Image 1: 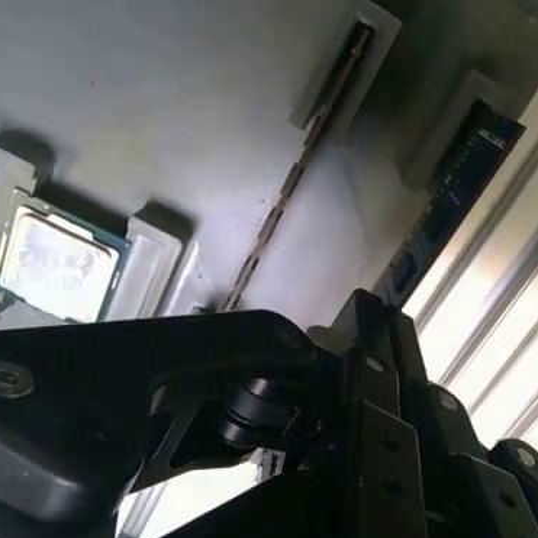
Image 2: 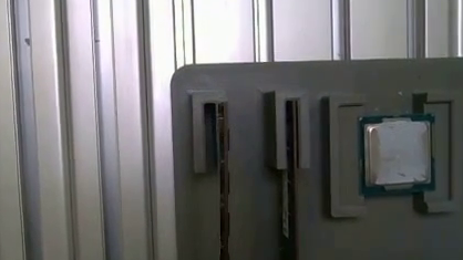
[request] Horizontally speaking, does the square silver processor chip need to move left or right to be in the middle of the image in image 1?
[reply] Right
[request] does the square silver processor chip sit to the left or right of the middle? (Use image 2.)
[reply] Right
